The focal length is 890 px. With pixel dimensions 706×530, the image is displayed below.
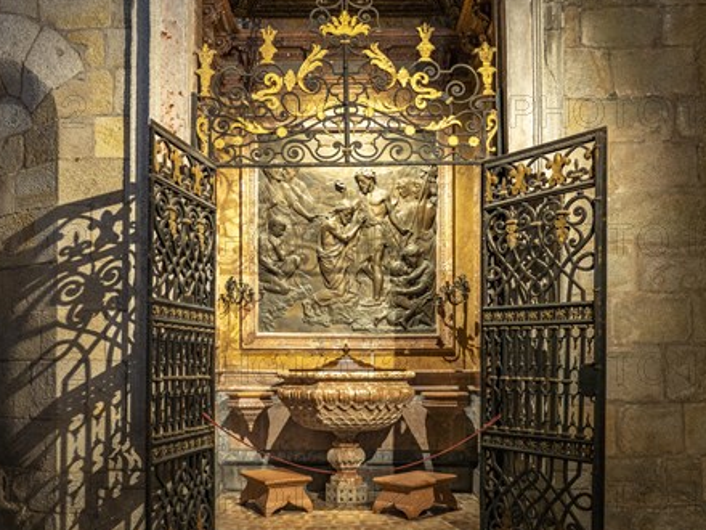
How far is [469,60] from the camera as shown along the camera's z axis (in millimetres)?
7053

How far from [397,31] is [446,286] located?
2.05 m

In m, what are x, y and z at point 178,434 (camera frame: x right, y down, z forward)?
(-0.83, 0.81, 4.23)

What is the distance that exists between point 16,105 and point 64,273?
3.59 feet

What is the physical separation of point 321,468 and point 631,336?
2.79 metres

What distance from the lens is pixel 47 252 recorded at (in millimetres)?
4734

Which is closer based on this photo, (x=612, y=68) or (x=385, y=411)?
(x=612, y=68)

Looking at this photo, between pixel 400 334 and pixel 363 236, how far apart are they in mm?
795

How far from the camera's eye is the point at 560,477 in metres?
4.57

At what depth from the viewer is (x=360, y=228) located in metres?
6.75

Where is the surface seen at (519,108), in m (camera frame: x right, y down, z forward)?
(0.88, -0.83, 4.77)

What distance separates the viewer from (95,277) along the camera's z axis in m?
4.64

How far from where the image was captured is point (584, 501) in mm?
4661

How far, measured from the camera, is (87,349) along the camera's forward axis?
4.62m

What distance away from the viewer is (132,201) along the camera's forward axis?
4.64 metres

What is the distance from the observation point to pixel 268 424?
6.63 meters

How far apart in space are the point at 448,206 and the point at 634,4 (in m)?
2.33

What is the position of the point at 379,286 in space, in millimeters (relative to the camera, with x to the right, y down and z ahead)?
(200, 164, 6727)

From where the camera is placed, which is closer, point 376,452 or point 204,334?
point 204,334

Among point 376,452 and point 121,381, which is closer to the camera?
point 121,381

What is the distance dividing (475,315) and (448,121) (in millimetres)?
2291
